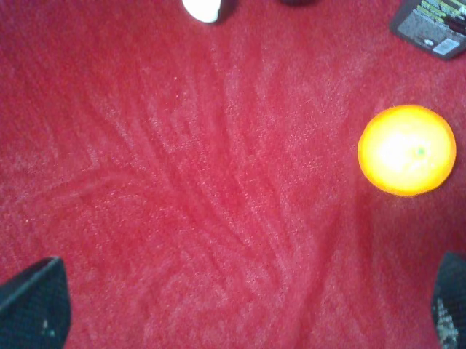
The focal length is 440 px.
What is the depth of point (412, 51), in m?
0.411
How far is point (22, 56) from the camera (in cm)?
41.9
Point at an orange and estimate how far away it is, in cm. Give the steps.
Position in the image: (406, 145)
Edges: (407, 105), (407, 195)
Apparent size = 195 - 105 = 90 px
Physical size ≈ 7.3 cm
Depth = focal length * physical size / apparent size = 440 * 7.3 / 90 = 35.7 cm
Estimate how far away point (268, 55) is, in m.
0.412
